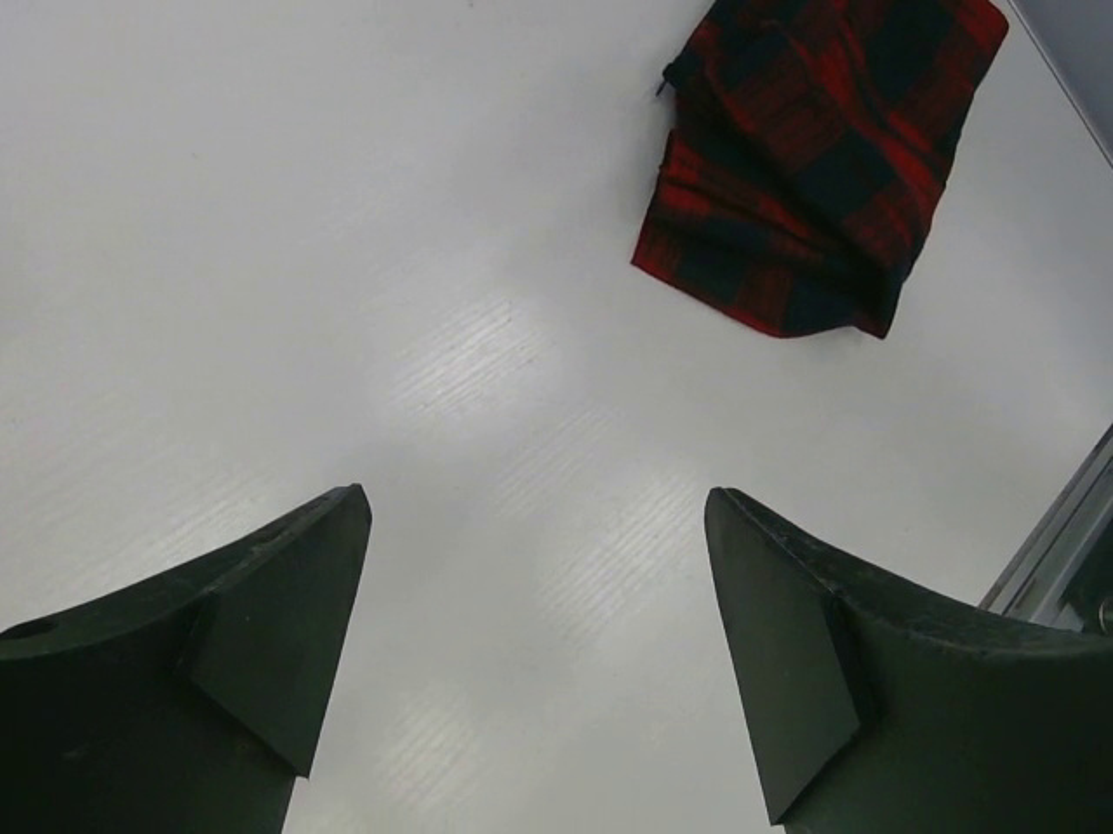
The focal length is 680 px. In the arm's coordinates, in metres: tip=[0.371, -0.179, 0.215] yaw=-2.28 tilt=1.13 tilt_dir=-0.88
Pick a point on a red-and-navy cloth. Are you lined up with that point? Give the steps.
Red-and-navy cloth: at (821, 108)
Spot straight below the gripper: (416, 541)
Offset right in the image: about 0.204 m
Offset up in the image: about 0.237 m
Image right, in the arm's axes = (cos(yaw), sin(yaw)) = (cos(-2.28), sin(-2.28)) = (-0.651, -0.759)
Image up, in the arm's axes = (-sin(yaw), cos(yaw)) = (0.759, -0.651)
Move = offset right * image right + offset up * image up = 0.204 * (-0.651, -0.759) + 0.237 * (0.759, -0.651) = (0.047, -0.309) m
Target = tip + move = (0.371, -0.179) + (0.047, -0.309) = (0.418, -0.488) m
Distance to move = sqrt(0.047^2 + (-0.309)^2) = 0.313 m
Lined up (within 0.02 m)? 0.313 >= 0.02, so no
